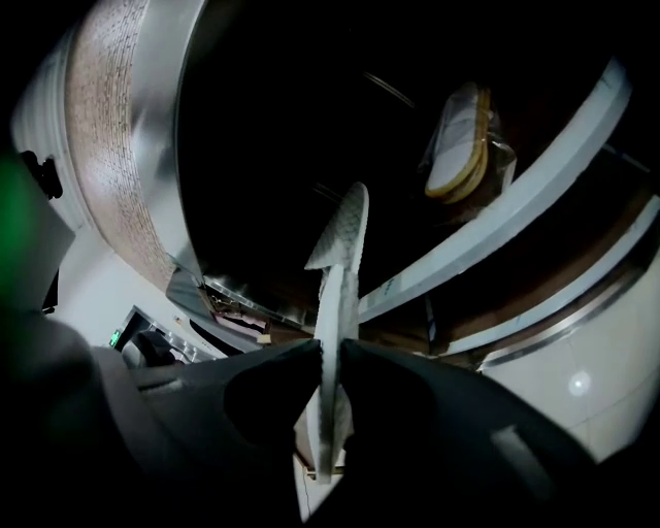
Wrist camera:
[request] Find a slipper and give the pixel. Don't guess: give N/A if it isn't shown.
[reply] <335, 288>
